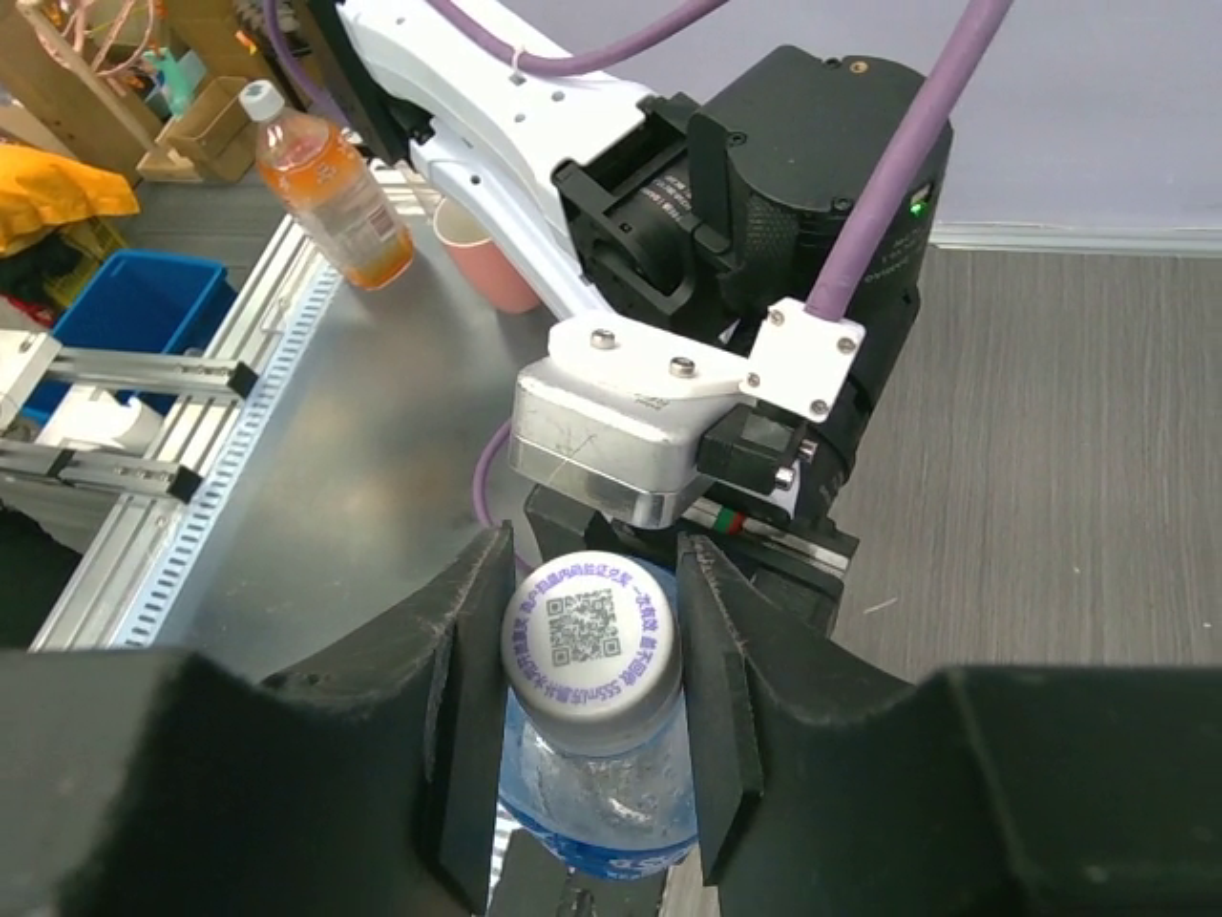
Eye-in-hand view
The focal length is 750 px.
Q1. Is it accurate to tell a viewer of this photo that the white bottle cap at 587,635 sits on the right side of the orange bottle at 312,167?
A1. yes

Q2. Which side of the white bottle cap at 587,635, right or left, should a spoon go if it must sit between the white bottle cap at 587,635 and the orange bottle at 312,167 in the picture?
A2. left

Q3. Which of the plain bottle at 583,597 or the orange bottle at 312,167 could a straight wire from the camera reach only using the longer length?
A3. the orange bottle

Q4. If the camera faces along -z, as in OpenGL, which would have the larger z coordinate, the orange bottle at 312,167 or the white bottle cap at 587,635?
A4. the white bottle cap

